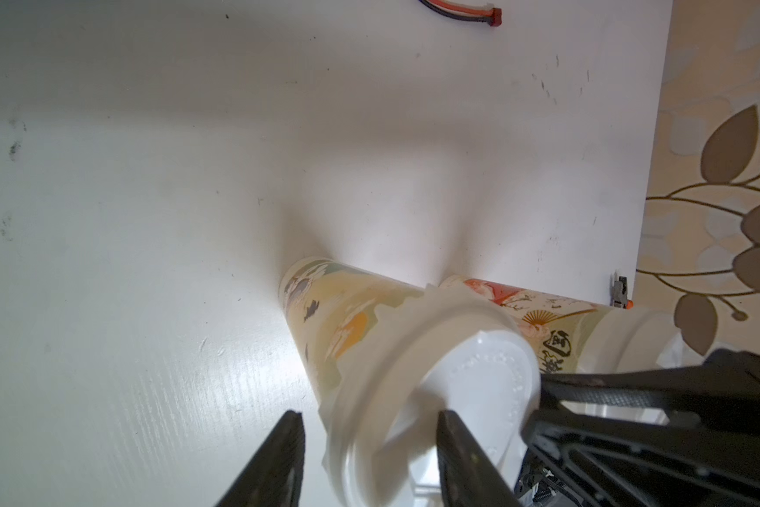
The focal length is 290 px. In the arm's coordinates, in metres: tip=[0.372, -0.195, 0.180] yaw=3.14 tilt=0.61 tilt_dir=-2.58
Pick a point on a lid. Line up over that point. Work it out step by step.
Lid: at (445, 353)
Spot straight below the gripper: (371, 426)
Error right in the picture ≈ 0.024 m
Error up in the picture ≈ 0.021 m
Picture right, in the arm's axes = (cos(yaw), sin(yaw)) = (cos(3.14), sin(3.14)) = (-1.000, 0.002)
Picture up, in the arm's axes = (-sin(yaw), cos(yaw)) = (-0.002, -1.000)
Move = error right · picture right + error up · picture up = 0.024 · (-1.000, 0.002) + 0.021 · (-0.002, -1.000) = (-0.024, -0.021) m
Goal = tip + move = (0.372, -0.195) + (-0.024, -0.021) = (0.348, -0.216) m
Distance to move = √((-0.024)² + (-0.021)²) = 0.032 m
Already lined up (within 0.02 m)? 0.032 ≥ 0.02, so no
